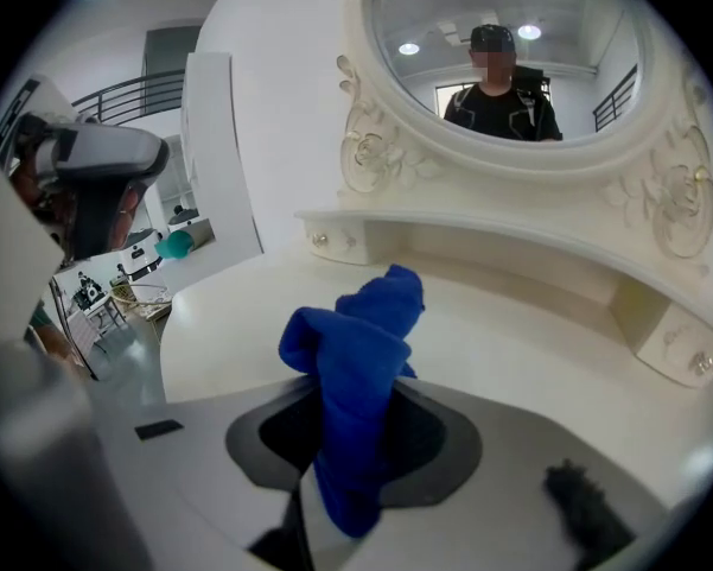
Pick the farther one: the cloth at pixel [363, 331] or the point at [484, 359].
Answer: It would be the point at [484, 359].
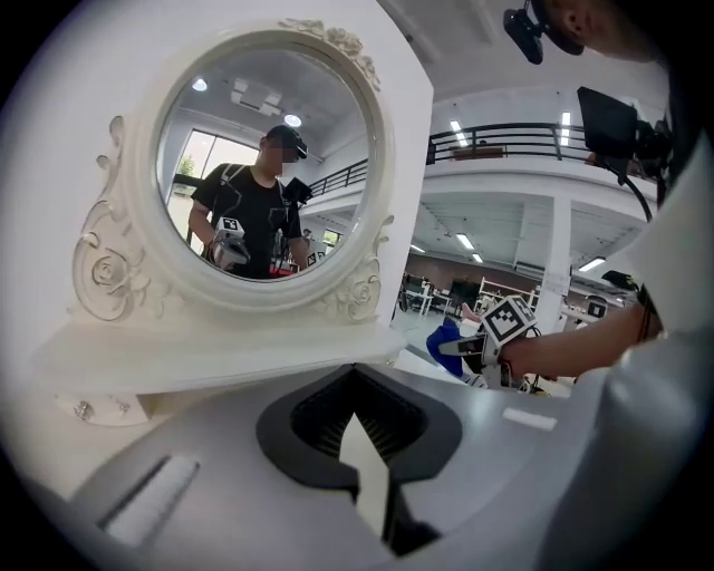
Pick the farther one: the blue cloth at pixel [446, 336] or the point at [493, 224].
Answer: It would be the point at [493, 224].
